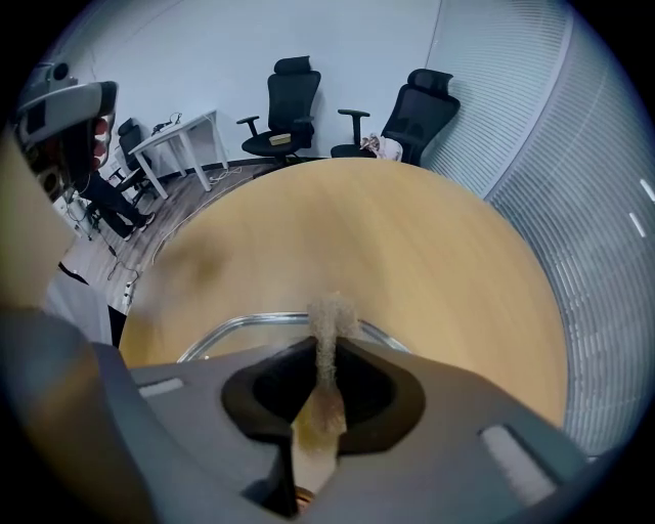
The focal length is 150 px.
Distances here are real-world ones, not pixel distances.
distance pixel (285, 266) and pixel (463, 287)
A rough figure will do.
25 centimeters.

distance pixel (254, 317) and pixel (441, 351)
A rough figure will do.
21 centimeters.

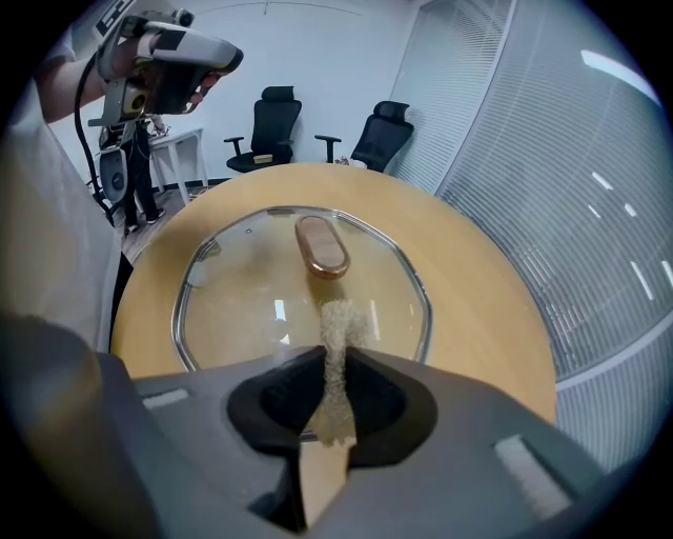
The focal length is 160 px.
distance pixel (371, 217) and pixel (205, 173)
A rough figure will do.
235 centimeters.

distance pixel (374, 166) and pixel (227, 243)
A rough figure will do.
111 centimeters.

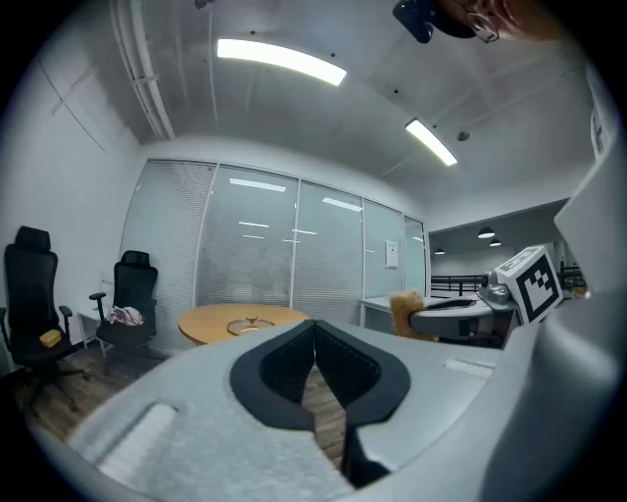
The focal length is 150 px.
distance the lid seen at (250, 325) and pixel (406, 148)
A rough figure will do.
389 centimeters.

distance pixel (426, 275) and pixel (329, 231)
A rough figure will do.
275 centimeters.

